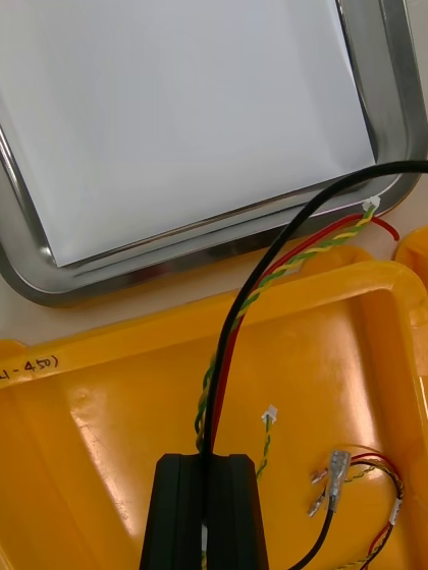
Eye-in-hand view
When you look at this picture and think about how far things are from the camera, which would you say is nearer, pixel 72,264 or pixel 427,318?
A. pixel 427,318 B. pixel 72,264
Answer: A
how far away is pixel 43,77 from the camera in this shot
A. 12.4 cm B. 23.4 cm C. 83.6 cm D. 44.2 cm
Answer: B
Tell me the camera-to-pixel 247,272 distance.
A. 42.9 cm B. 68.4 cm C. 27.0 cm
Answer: C
